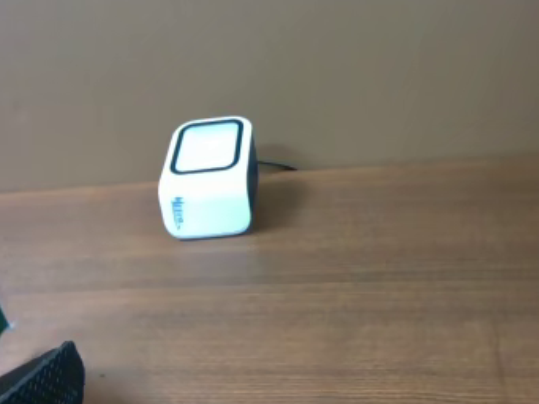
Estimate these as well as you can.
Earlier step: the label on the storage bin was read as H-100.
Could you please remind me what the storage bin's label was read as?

The storage bin's label was read as H-100.

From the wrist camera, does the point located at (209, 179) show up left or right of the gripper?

Left.

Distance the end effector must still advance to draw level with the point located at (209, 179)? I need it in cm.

Around 38.8 cm.

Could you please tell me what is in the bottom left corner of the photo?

A black, ridged gripper finger

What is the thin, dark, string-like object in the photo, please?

A black cable

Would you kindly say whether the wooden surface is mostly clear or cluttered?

The wooden surface is mostly clear.

